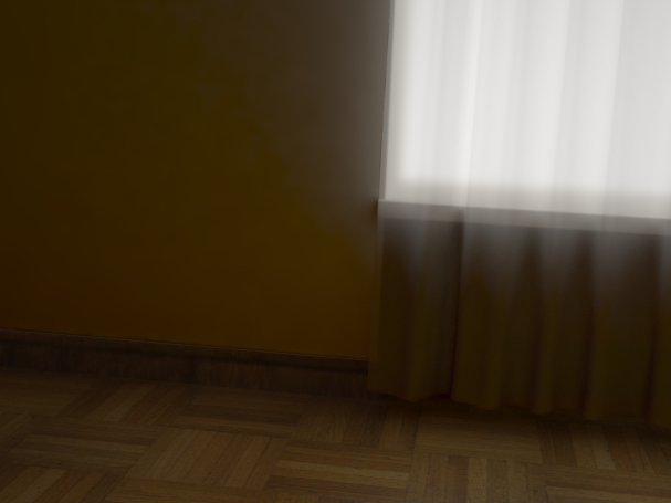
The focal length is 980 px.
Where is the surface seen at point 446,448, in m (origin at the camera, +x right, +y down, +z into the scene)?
(0.23, 0.41, 2.05)

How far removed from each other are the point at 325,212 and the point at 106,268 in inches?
21.9

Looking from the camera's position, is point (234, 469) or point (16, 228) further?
point (16, 228)

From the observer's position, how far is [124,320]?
7.84ft

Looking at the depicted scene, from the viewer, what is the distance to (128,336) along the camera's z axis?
2.40 m

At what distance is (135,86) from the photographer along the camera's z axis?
2286 mm

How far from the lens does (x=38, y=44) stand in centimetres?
230

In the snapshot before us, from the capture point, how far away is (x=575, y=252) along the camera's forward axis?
213 cm

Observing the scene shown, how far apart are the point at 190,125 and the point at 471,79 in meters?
0.66

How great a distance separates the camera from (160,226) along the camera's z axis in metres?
2.34

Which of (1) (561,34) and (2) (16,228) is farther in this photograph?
(2) (16,228)

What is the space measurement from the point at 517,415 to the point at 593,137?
660 mm

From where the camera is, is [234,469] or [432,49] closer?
[234,469]

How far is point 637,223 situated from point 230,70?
3.20ft

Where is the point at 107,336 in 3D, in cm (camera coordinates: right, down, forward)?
(-56, 21, 241)

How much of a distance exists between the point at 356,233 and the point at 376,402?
1.31 ft

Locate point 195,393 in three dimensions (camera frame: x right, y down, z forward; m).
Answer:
(-0.33, 0.33, 2.32)

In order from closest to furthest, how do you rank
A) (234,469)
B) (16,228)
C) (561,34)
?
(234,469) < (561,34) < (16,228)

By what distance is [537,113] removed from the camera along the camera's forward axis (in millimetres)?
2092

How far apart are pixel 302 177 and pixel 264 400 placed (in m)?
0.53

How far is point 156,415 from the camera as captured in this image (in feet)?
7.12

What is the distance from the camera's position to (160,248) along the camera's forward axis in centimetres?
235

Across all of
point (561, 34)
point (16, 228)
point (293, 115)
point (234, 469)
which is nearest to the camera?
point (234, 469)
